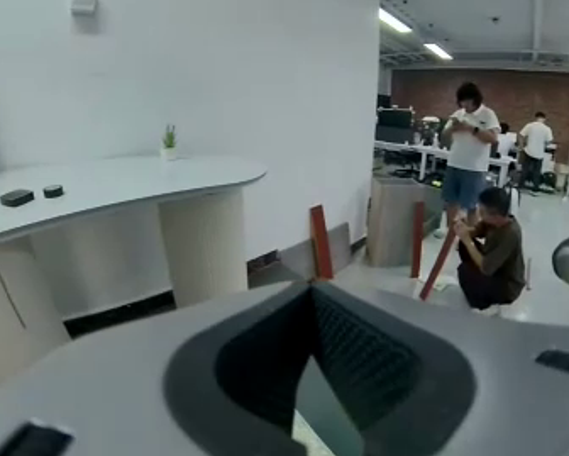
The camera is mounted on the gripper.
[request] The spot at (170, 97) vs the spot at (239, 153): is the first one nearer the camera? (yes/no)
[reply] Yes
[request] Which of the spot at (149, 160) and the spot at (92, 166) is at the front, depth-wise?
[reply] the spot at (92, 166)
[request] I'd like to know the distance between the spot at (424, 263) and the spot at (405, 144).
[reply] I get 1.97 m.
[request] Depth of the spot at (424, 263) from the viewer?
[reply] Depth: 2.06 m.
